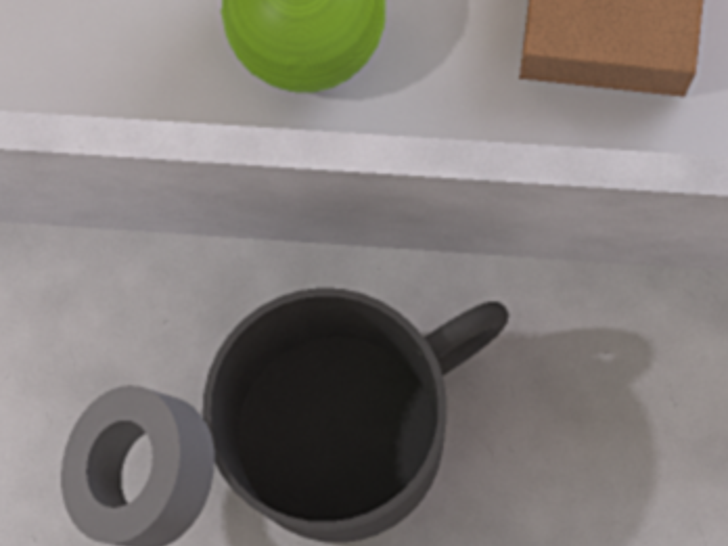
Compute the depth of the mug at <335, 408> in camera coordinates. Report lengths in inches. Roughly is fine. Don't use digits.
twenty-seven inches
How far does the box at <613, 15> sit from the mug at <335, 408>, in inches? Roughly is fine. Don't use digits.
eight inches
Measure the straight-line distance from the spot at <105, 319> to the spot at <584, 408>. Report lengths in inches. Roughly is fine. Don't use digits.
eight inches
